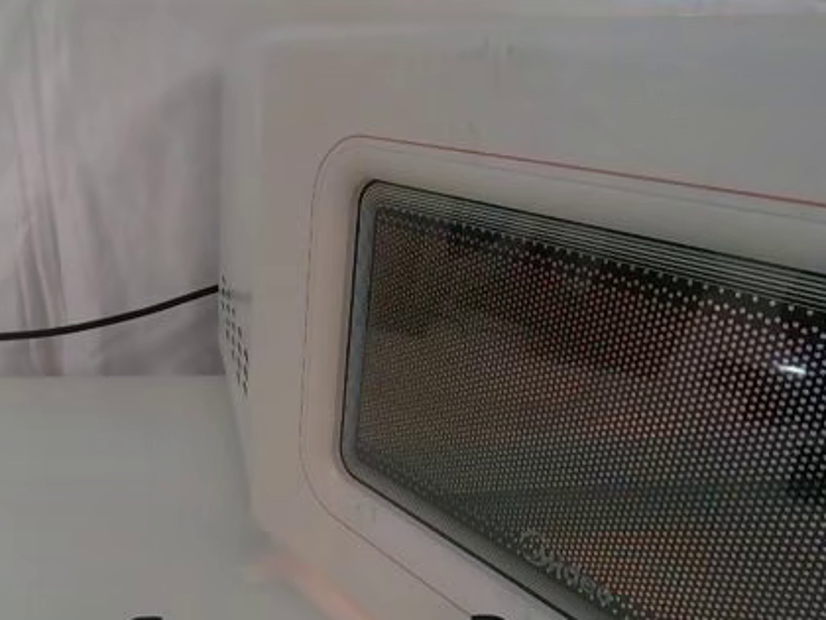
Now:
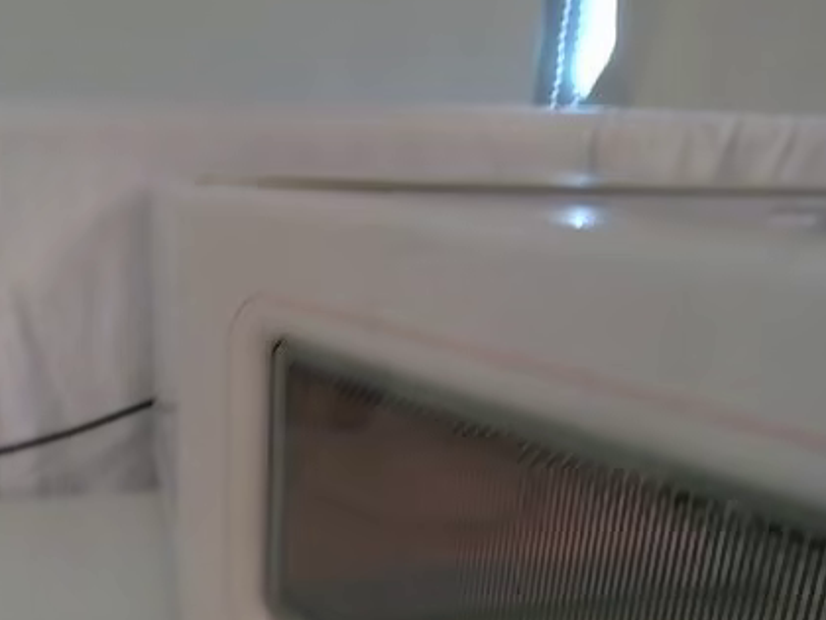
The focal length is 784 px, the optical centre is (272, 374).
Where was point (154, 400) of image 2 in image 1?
[219, 286]
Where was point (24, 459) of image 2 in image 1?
[89, 340]
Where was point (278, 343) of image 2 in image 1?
[367, 186]
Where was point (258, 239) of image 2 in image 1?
[352, 78]
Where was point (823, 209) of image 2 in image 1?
out of view
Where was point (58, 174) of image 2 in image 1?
[128, 49]
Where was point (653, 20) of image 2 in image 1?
out of view
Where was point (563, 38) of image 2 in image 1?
out of view
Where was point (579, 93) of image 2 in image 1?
out of view
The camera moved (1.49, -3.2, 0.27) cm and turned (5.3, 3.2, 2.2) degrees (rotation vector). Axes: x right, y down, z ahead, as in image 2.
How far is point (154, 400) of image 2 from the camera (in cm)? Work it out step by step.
Match in image 1: (219, 286)
Lens distortion: small
Corrected for the turn = (219, 286) rotated by (-5.3, -3.2, -2.2) degrees = (173, 362)
Disparity in y = 362 - 400 = -38 px
Pixels from centre = 362 - 374 = -12 px
Depth = (focal length * move down - pixels from centre * move ahead) / disparity = (784 * (-3.2) - (-12) * 0.27) / (-38) = (-2508.8 - (-3.24)) / (-38) = -2505.56 / (-38) = 65.9 cm
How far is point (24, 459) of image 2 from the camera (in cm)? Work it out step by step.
Match in image 1: (89, 340)
Lens distortion: small
Corrected for the turn = (89, 340) rotated by (-5.3, -3.2, -2.2) degrees = (42, 421)
Disparity in y = 421 - 459 = -38 px
Pixels from centre = 421 - 374 = 47 px
Depth = (focal length * move down - pixels from centre * move ahead) / disparity = (784 * (-3.2) - 47 * 0.27) / (-38) = (-2508.8 - 12.69) / (-38) = -2521.49 / (-38) = 66.4 cm
